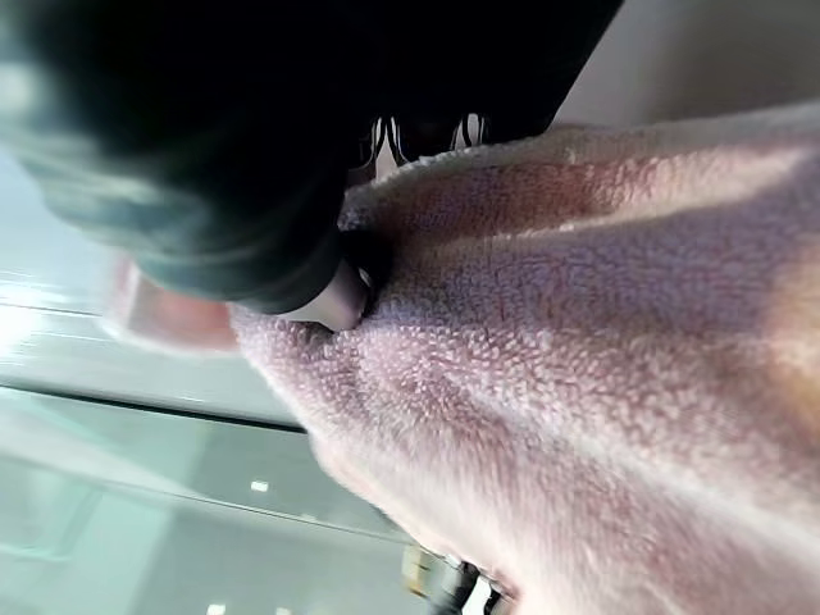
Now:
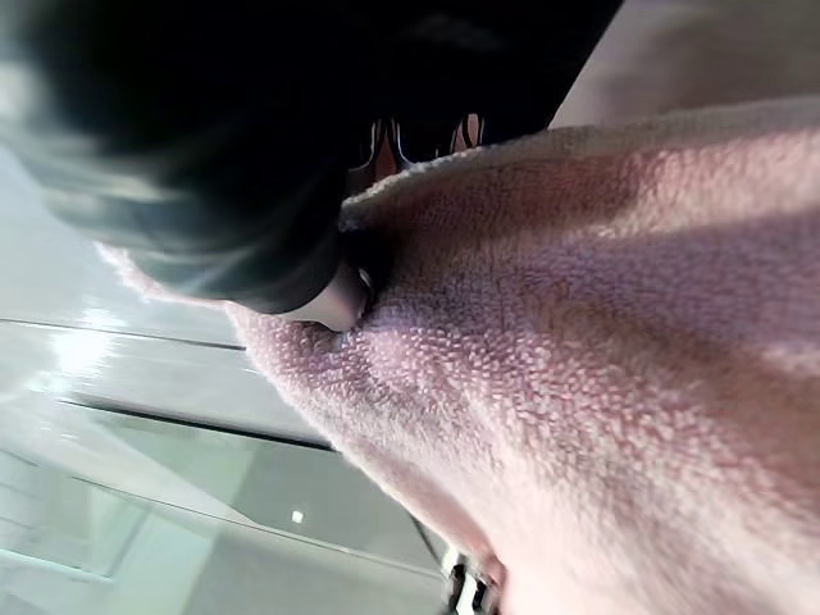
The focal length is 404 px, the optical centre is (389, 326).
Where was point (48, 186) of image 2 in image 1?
on the gripper
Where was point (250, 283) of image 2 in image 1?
on the gripper
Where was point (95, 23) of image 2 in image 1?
on the gripper
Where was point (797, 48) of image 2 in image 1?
out of view
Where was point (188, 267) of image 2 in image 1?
on the gripper
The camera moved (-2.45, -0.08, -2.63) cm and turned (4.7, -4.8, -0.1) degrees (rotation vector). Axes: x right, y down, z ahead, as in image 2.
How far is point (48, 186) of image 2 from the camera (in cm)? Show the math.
In image 1: it moves with the camera, so can't triangulate
Estimated depth ≈ 5.9 cm
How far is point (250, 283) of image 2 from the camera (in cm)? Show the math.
In image 1: it moves with the camera, so can't triangulate
Estimated depth ≈ 8.5 cm
